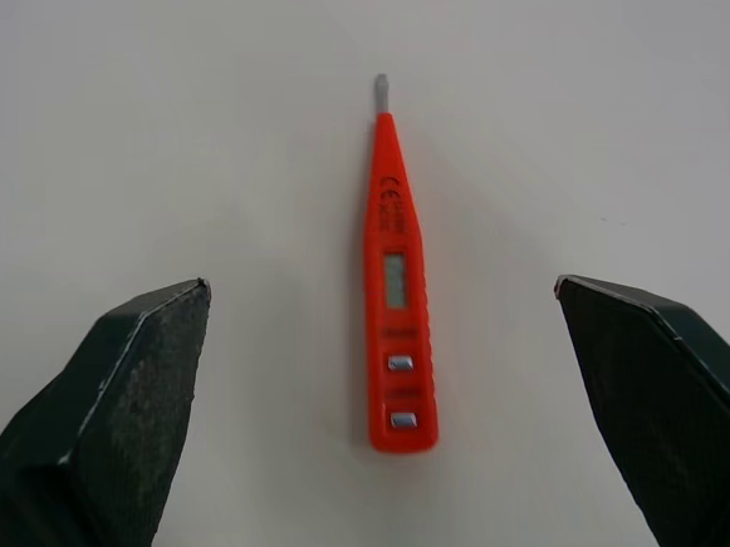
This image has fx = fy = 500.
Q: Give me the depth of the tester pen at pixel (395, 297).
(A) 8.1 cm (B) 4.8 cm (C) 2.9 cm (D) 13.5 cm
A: D
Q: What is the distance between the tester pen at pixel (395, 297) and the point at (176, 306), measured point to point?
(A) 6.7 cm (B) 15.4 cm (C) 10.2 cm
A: A
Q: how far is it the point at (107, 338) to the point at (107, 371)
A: 0.6 cm
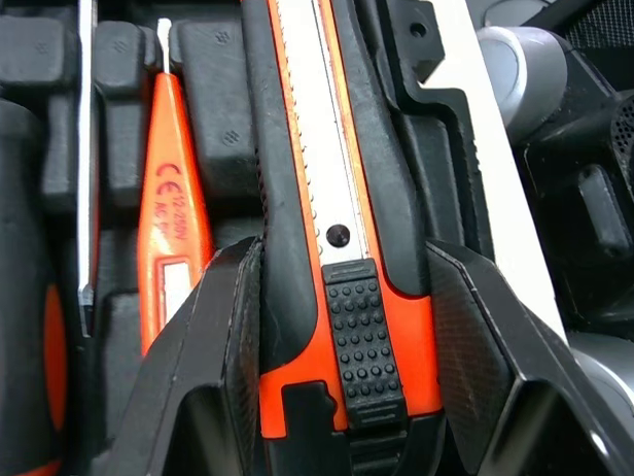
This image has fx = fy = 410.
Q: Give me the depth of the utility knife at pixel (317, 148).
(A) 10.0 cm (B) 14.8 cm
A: A
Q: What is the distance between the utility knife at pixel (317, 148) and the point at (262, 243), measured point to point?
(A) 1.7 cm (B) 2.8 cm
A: B
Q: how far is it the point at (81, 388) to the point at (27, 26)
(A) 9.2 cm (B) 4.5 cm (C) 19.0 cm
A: A
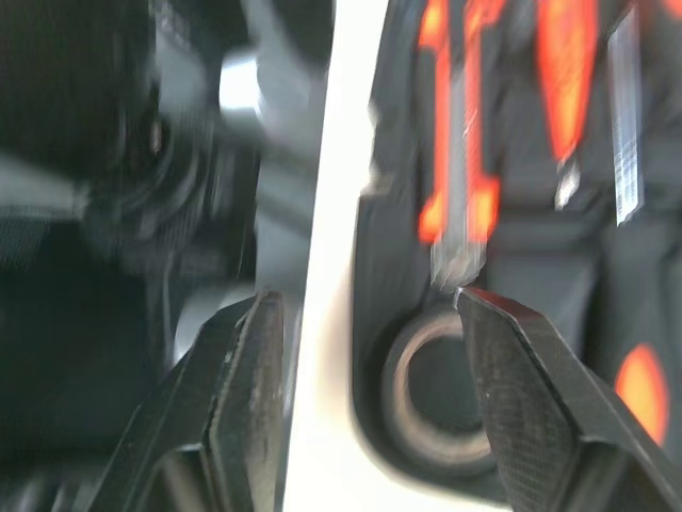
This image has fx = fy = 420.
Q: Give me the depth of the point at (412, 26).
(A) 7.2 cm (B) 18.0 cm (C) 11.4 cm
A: B
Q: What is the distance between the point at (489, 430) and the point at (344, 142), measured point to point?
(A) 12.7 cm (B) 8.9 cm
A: A
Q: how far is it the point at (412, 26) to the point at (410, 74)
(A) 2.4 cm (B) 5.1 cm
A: A
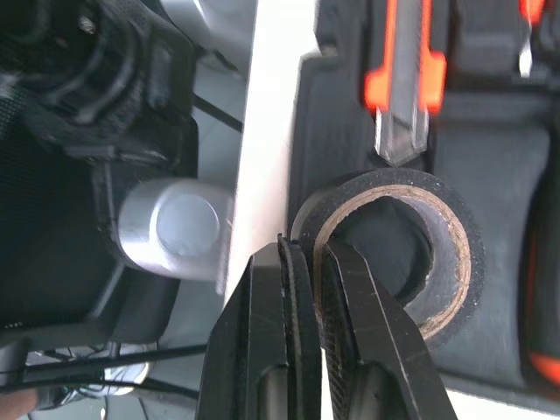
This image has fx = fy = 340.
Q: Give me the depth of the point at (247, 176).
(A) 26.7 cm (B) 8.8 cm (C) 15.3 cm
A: C
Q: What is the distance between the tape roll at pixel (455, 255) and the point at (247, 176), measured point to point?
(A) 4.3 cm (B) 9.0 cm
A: B
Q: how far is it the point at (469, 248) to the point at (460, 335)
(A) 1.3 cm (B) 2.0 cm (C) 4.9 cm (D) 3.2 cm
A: D
